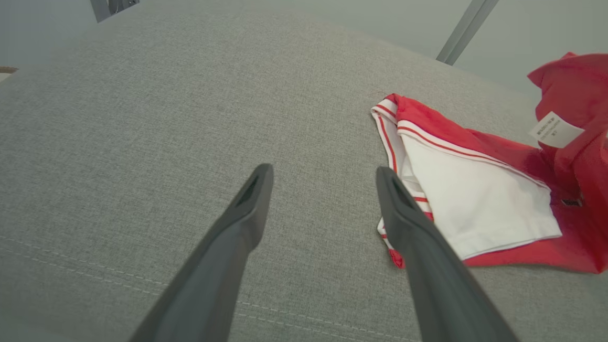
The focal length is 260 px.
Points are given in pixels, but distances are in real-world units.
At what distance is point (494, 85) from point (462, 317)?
1.716 ft

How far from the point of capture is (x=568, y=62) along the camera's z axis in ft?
0.637

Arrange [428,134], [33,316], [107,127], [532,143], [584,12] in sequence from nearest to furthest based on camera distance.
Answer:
[33,316]
[107,127]
[428,134]
[532,143]
[584,12]

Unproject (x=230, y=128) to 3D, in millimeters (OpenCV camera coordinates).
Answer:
(-67, -39, 233)

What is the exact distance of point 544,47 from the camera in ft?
2.110

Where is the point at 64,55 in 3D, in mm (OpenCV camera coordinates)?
(-247, -119, 256)

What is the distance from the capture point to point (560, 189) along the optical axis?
0.253m

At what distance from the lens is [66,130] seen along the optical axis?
0.663 ft

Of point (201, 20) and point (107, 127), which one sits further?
point (201, 20)

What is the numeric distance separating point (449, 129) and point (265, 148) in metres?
0.189

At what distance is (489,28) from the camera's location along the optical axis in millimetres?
645

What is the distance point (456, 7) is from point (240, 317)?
0.805m

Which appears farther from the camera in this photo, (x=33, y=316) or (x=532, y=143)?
(x=532, y=143)

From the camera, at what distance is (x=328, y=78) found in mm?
306

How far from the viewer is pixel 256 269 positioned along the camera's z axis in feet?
0.604

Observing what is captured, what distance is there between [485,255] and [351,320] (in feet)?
0.408

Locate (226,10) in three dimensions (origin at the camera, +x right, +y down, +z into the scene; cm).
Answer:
(-11.4, -23.6, 36.8)

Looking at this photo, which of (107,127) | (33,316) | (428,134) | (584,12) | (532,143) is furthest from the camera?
(584,12)

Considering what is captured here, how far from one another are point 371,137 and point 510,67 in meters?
0.742

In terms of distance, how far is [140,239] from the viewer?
17.7 cm

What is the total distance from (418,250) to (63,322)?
0.730 ft

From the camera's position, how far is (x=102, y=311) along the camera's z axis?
16.2 cm

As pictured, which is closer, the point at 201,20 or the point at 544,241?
the point at 544,241
